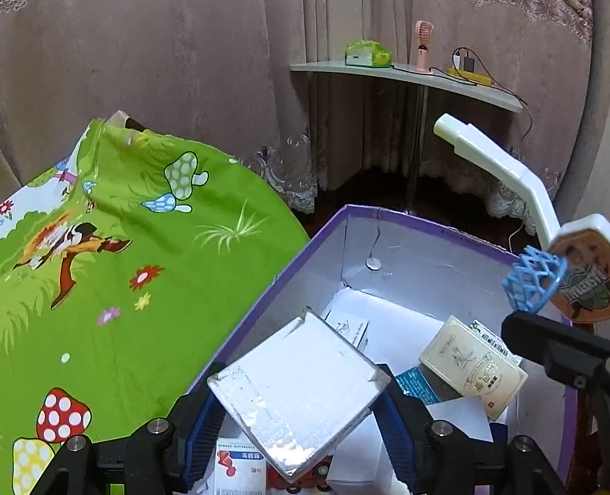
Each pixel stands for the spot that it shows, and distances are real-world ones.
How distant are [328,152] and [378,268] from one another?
1.018 metres

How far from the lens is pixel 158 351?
18.3 cm

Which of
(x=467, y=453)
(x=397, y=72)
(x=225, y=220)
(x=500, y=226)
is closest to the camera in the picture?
(x=467, y=453)

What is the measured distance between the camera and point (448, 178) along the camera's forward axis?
1.424 metres

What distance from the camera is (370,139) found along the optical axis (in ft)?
4.886

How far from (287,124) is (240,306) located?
2.778 feet

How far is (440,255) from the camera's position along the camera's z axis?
0.917 ft

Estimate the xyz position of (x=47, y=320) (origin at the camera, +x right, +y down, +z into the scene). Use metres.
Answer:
(-0.258, 0.061, 0.207)

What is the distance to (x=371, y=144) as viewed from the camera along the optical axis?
1512 millimetres

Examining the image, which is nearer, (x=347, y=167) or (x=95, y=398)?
(x=95, y=398)

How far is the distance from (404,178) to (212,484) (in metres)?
1.614

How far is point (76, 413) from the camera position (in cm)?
14.1

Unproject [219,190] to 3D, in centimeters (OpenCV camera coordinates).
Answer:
(-9.3, -6.4, 31.3)

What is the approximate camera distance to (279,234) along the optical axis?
0.910 feet

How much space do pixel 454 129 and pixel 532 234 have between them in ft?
4.909

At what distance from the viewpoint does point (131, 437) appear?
5.9cm

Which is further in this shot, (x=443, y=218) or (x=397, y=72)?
(x=443, y=218)

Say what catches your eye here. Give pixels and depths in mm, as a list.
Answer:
- small medicine carton (240, 485): 159 mm
- purple-rimmed storage box (424, 234): 280 mm
